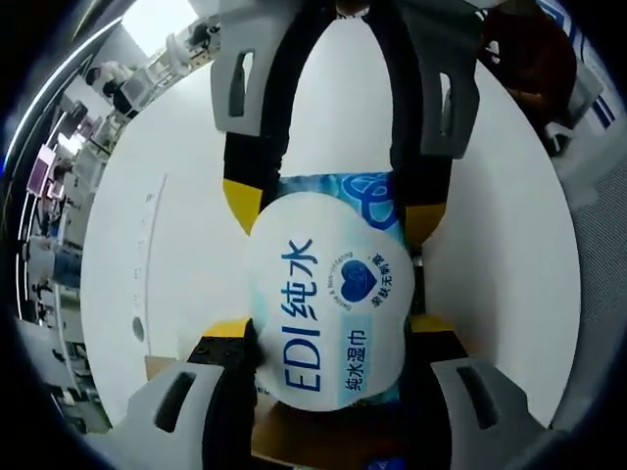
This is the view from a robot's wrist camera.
**Question:** The point at (236, 298) to the point at (460, 171), how far, in cm?
**Answer:** 23.9 cm

**Question:** is the point at (460, 171) more distant from the lens than the point at (170, 254)
**Answer:** no

**Question:** Judging by depth only, is the point at (236, 298) nearer to the viewer than the point at (403, 284)?
**Answer:** no

**Question:** How far would I have to move to get from the point at (196, 88) to the point at (403, 284) in a straight line, in cm?
**Answer:** 55.2 cm

**Question:** If you measured straight from the point at (170, 254) to the point at (355, 207) with a ruler, what would you get, in cm?
**Answer:** 23.2 cm

**Question:** When you look at this photo, can you tell me which of the two, the point at (355, 207) or the point at (196, 88), is positioned farther away from the camera that took it?
**Answer:** the point at (196, 88)

**Question:** what is distance of the point at (315, 137) to the camera
Report lengths in cm.
**Answer:** 20.3 cm

